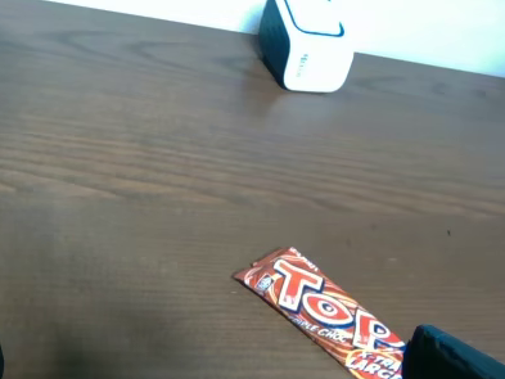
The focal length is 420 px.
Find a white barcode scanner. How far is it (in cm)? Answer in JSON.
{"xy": [307, 52], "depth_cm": 46.8}
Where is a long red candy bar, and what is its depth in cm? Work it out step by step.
Pixel: (282, 278)
Endpoints: (327, 351), (364, 310)
Size in pixels = √((364 - 327)² + (351 - 310)²) = 55 px
True size ≈ 3.6 cm
Distance from the camera = focal length · true size / size in pixels = 420 · 3.6 / 55 = 27.5 cm
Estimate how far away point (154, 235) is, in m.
0.301
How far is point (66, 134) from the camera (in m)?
0.359
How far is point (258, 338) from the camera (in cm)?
26.0
